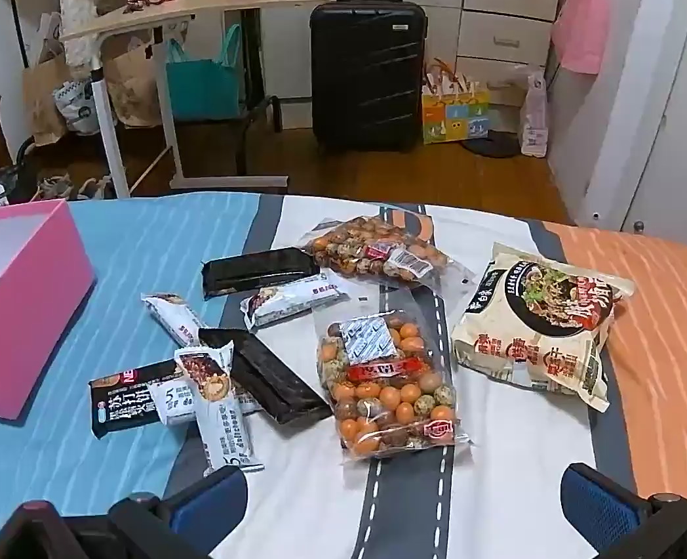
Question: Need depth of the surface at <367, 17> from the camera. Use m.
Answer: 1.361 m.

Question: Need depth of the surface at <212, 31> from the camera. Use m.
Answer: 1.658 m.

Question: Need depth of the surface at <466, 265> from the camera. Use m.
Answer: 0.512 m.

Question: Need depth of the surface at <625, 372> from the camera. Use m.
Answer: 0.377 m.

